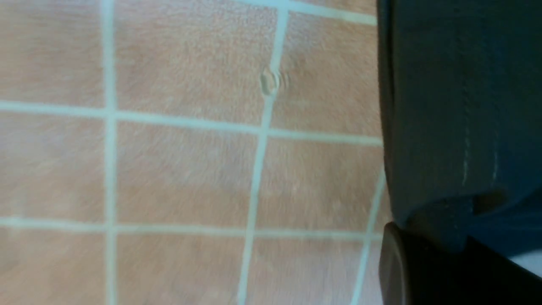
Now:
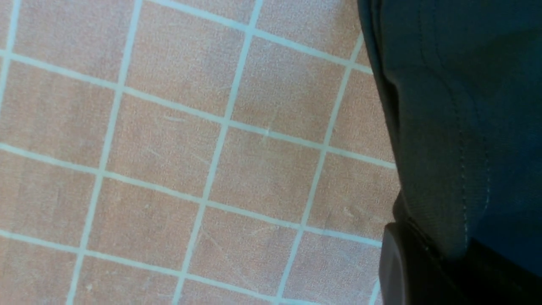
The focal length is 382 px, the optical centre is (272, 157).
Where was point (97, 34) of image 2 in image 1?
out of view
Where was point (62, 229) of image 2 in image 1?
out of view
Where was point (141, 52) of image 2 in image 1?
out of view
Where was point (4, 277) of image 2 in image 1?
out of view
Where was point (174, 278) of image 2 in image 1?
out of view
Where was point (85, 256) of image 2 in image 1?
out of view
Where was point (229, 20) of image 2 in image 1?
out of view
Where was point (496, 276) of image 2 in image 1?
on the gripper
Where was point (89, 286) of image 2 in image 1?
out of view
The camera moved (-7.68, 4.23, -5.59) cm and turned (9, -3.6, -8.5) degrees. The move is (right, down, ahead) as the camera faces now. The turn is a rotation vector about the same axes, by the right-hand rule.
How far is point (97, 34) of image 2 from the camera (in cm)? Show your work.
Match in image 1: out of view, so can't triangulate
Estimated depth: about 16.0 cm
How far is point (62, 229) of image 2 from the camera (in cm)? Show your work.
Match in image 1: out of view, so can't triangulate
Estimated depth: about 17.5 cm
